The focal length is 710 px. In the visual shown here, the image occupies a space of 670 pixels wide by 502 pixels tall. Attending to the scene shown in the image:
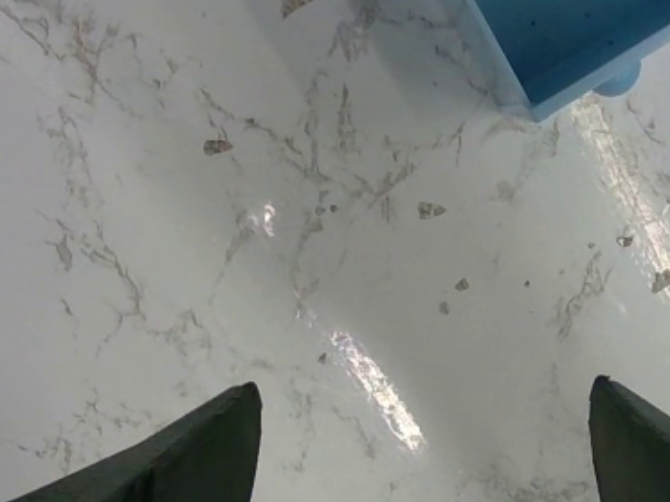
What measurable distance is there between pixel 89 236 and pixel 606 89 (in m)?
0.20

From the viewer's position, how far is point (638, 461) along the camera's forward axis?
10.6 cm

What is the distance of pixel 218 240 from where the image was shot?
287 mm

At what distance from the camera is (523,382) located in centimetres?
29.4

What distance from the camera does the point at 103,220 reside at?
0.940ft

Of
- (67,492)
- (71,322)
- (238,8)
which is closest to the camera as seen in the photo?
(67,492)

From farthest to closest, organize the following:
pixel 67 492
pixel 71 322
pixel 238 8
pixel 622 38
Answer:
pixel 71 322 > pixel 238 8 > pixel 622 38 > pixel 67 492

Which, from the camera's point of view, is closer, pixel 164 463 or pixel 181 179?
pixel 164 463

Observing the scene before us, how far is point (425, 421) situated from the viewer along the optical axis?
298 millimetres

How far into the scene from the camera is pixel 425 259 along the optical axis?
0.29 metres

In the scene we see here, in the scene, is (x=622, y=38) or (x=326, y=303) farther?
(x=326, y=303)

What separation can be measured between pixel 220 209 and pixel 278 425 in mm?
93

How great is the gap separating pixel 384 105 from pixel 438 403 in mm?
126

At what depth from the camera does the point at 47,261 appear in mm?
290

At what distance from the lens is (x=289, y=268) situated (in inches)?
11.35

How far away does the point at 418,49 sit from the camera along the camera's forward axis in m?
0.27

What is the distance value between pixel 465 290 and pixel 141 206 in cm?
13.2

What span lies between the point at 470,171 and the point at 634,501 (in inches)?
7.34

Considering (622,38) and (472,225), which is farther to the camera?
(472,225)

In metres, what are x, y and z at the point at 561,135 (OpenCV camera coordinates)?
(0.090, -0.046, 0.276)

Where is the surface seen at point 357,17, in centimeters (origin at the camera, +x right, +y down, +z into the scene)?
(0.9, -8.7, 27.1)

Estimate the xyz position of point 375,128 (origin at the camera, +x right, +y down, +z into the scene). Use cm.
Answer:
(1.6, -4.7, 27.8)

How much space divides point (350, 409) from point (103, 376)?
0.331 feet
